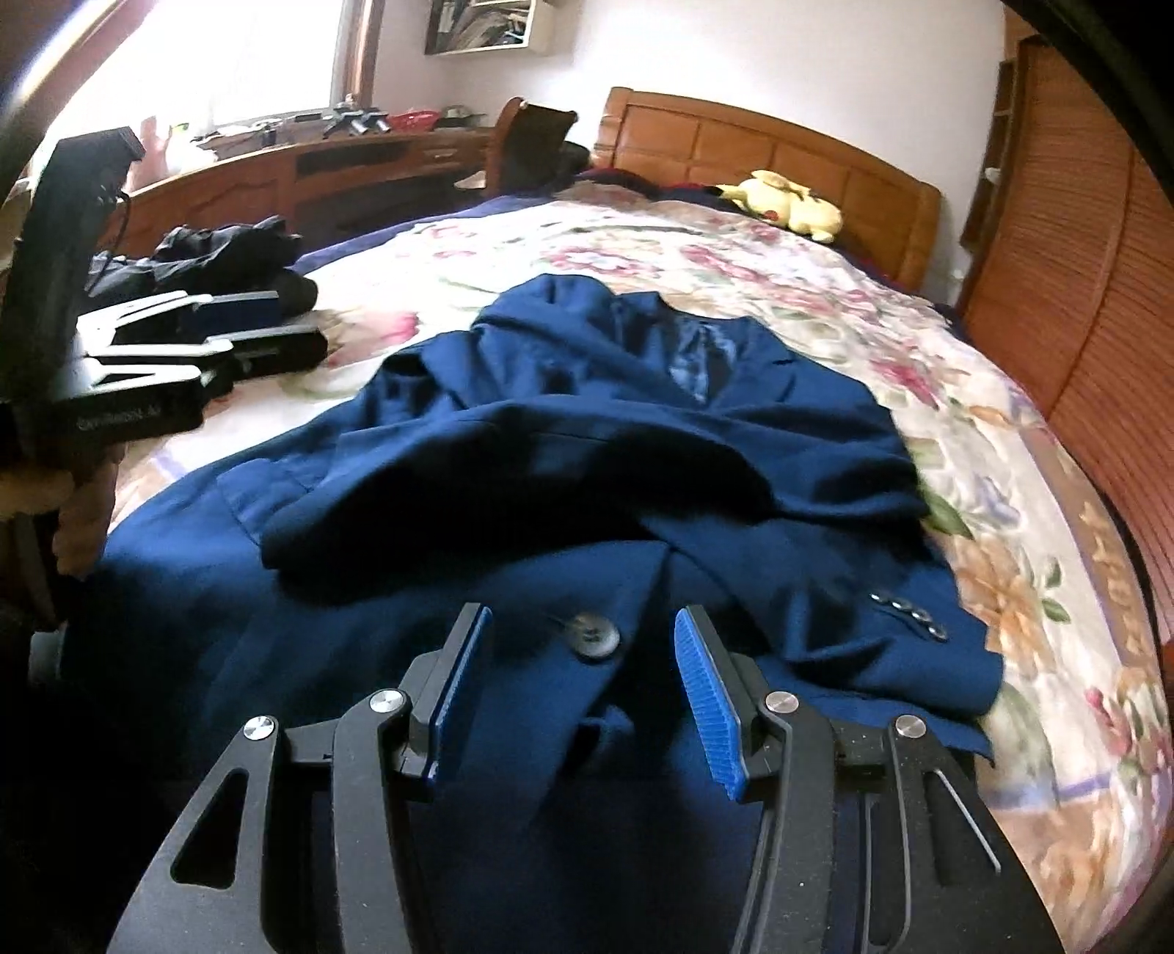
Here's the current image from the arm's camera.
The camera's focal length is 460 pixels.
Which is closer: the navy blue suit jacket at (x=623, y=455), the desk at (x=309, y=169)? I'd say the navy blue suit jacket.
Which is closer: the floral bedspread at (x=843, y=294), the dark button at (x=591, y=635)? I'd say the dark button.
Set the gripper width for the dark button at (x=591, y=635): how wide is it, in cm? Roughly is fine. Looks like 2 centimetres.
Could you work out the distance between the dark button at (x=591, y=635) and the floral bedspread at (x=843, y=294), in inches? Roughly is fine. Looks like 46 inches.
